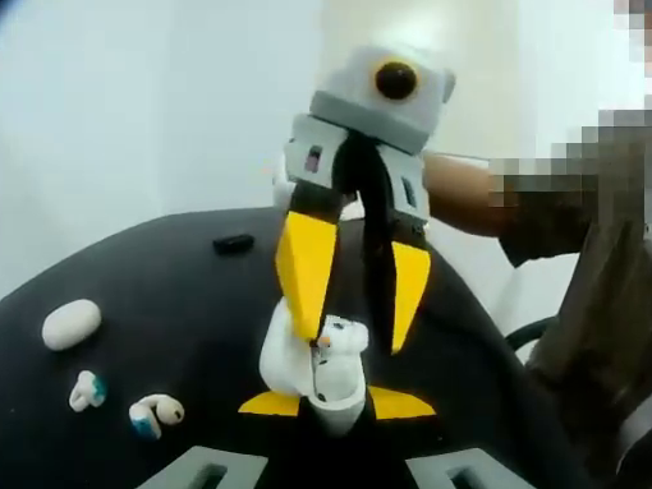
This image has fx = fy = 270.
depth of the surface at (280, 400)
Measure in centimeters. A rough figure will do.
8
ok so the surface at (402, 427) and the surface at (249, 141), which one is further away from the camera in this shot
surface at (249, 141)
depth from camera for the surface at (285, 50)
Measure in centimeters. A rough figure will do.
63
Compute the depth of the surface at (145, 212) in camera coordinates. Measure in centimeters. A rough figure will do.
68
Tell me the distance between the camera and the surface at (503, 275). Measure in centimeters. A rough figure will do.
76
